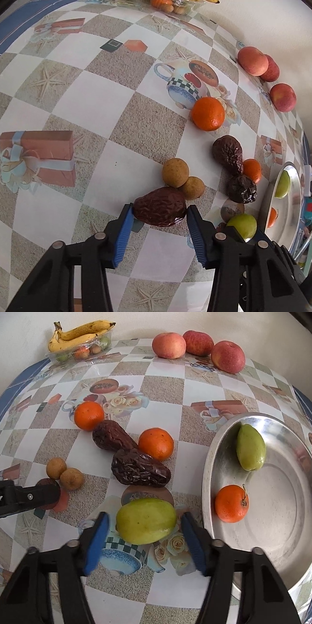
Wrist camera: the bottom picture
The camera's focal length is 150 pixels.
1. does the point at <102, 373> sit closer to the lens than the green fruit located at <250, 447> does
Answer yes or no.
no
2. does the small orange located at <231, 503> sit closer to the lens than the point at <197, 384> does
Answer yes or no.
yes
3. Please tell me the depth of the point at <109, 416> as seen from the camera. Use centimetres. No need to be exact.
Depth: 19 centimetres.
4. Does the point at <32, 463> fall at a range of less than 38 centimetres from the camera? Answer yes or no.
yes
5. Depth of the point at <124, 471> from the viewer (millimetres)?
It's 121 millimetres away.
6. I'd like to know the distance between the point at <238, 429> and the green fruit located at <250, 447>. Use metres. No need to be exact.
About 0.03 metres apart.
